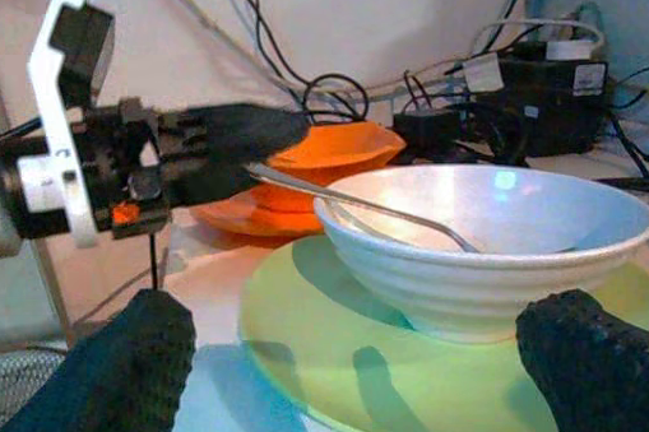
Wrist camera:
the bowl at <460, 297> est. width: 120 millimeters
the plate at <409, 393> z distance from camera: 202 millimeters
